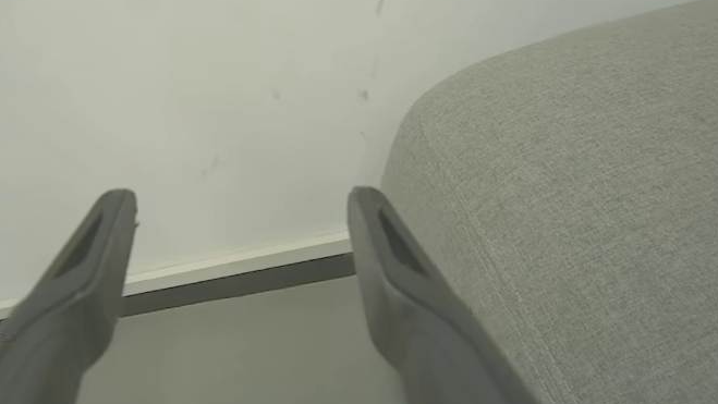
How far is point (573, 255) from where the picture was taken, in centimetres? Roughly is fine. Format: JSON

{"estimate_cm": 25}

Give the depth of point (615, 106) relative to the camera. In centimetres, please. Roughly is fine. Format: JSON

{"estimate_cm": 31}

how far apart point (692, 184) and point (207, 16)
In centimetres, please. Roughly is fine. Format: JSON

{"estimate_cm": 40}

